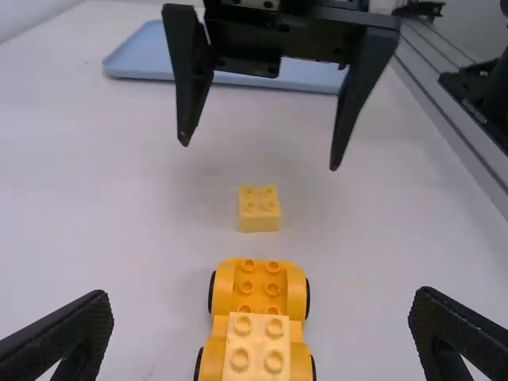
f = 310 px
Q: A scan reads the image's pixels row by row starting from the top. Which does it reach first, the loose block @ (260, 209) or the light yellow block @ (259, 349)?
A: the loose block
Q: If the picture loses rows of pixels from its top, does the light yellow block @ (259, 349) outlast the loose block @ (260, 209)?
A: yes
